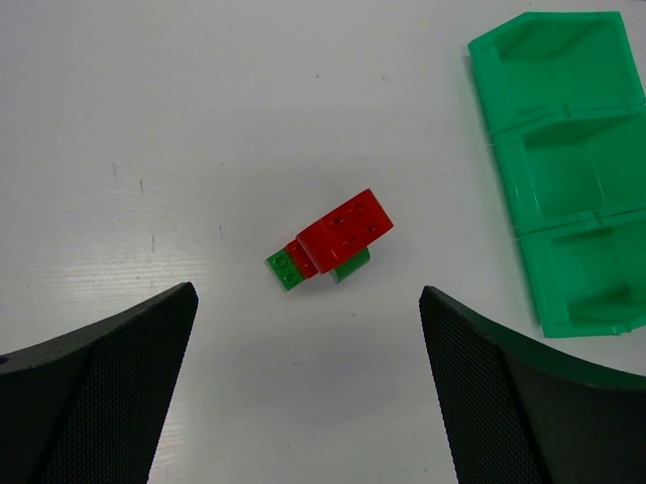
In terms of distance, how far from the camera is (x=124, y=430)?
99 mm

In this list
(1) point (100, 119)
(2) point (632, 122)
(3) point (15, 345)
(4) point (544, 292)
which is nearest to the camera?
(3) point (15, 345)

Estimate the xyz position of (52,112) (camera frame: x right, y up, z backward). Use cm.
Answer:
(-25.9, 12.8, -37.7)

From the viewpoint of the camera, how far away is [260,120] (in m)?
0.427

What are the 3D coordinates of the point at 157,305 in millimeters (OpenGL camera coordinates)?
(-50, -18, -119)

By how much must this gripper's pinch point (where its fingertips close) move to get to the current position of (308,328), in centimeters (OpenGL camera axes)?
(-0.8, -6.8, -25.3)

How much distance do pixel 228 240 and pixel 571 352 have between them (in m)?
0.427

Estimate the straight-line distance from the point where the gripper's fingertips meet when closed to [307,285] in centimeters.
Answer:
26.1

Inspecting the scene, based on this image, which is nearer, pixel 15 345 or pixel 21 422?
pixel 21 422

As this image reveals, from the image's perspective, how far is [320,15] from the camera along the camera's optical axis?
18.40 inches

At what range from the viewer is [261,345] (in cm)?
38.9

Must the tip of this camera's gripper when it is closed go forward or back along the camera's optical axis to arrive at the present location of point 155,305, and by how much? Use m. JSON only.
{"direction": "back", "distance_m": 0.030}

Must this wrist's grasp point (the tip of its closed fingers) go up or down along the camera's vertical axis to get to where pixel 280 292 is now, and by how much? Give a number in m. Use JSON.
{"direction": "down", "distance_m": 0.031}

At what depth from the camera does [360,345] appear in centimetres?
41.3

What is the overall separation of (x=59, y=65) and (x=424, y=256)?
0.426 m

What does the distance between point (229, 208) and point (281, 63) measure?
17.9cm

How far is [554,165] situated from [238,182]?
0.404m

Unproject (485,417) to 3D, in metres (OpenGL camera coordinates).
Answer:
(0.038, -0.040, -0.091)

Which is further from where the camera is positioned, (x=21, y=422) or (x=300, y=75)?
(x=300, y=75)

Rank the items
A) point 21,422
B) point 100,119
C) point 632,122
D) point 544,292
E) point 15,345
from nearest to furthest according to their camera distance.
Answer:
point 21,422, point 15,345, point 100,119, point 544,292, point 632,122

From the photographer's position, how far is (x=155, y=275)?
1.234 ft

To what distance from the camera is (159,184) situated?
1.280ft

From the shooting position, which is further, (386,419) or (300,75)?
(300,75)

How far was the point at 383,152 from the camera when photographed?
1.495ft

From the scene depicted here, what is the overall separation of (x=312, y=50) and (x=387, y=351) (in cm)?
35.0

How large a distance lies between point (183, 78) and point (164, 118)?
0.050m

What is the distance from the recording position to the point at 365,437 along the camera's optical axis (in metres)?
0.399
